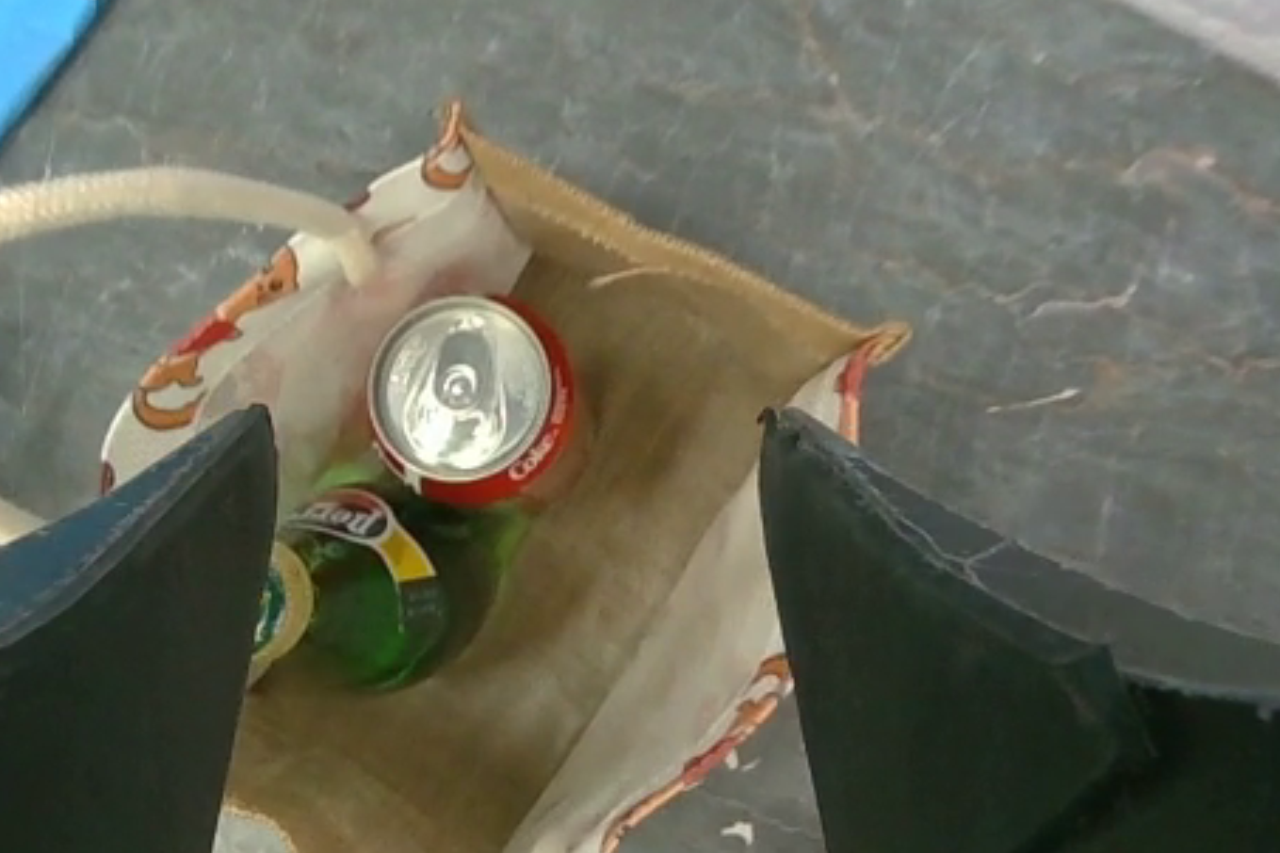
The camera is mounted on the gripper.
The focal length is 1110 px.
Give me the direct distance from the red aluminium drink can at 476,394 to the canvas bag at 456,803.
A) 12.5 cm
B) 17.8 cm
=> B) 17.8 cm
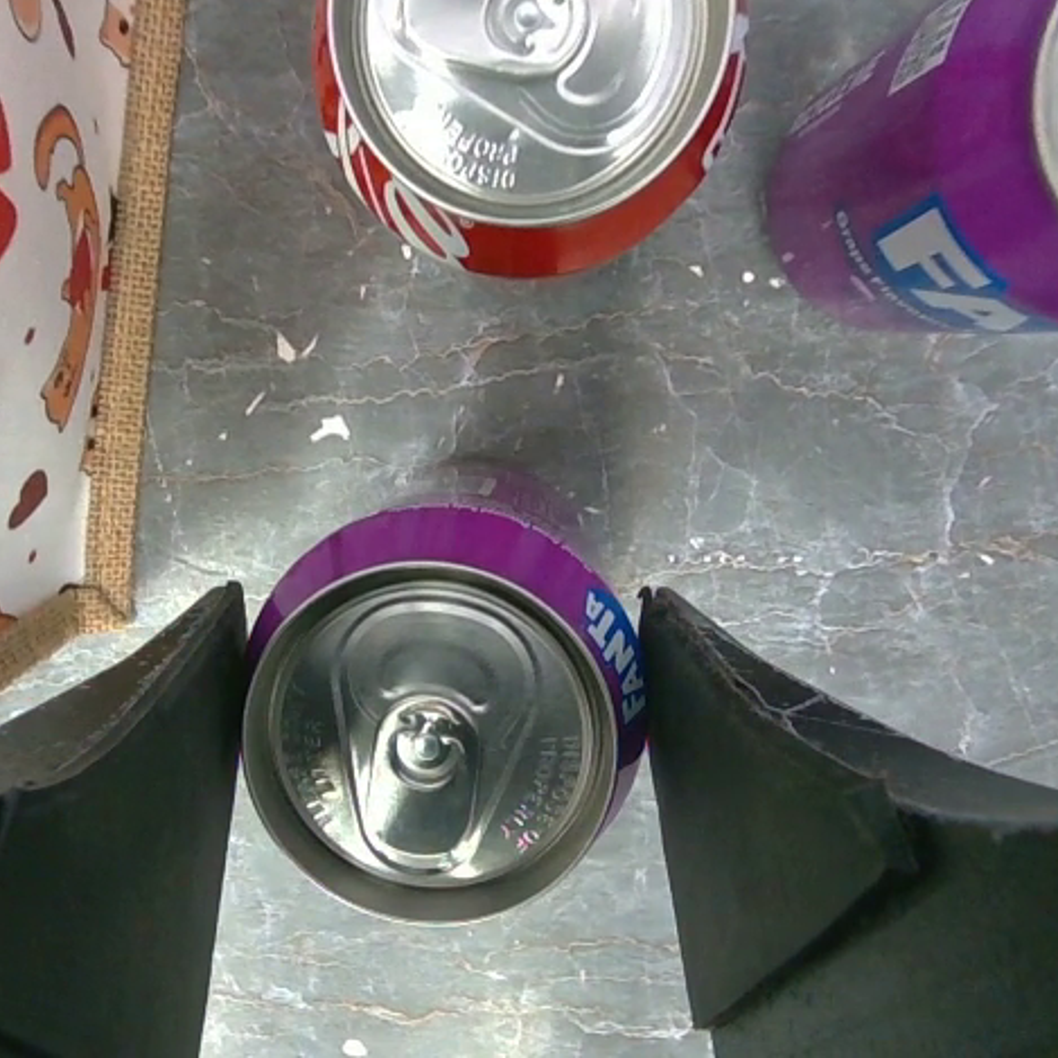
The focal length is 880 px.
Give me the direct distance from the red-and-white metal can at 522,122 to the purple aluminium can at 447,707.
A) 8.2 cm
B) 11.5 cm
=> A) 8.2 cm
